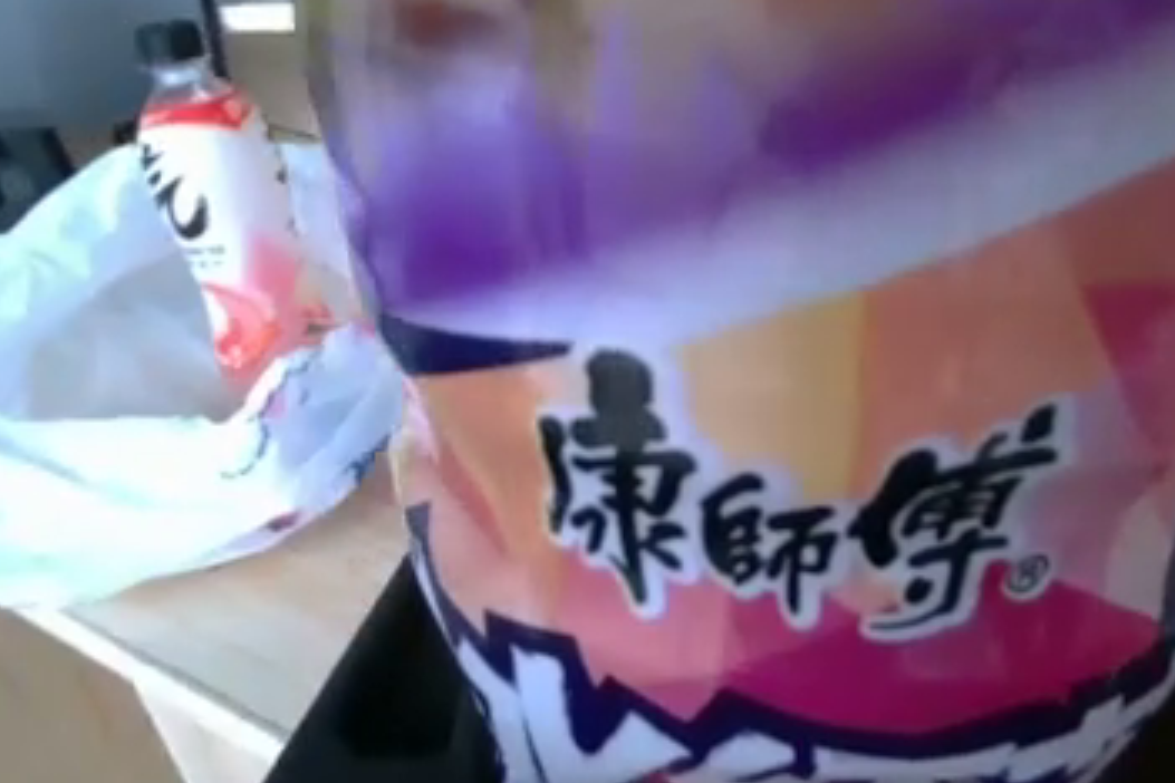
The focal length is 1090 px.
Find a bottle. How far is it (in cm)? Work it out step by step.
Location: (212, 165)
Opposite edges: (166, 219), (281, 173)
Apparent size = sqrt((281 - 166)^2 + (219 - 173)^2) = 124 px
Real size: about 6.1 cm
Depth = focal length * real size / apparent size = 1090 * 6.1 / 124 = 53.6 cm
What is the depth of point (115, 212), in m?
0.59
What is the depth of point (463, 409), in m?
0.06
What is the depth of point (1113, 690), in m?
0.07
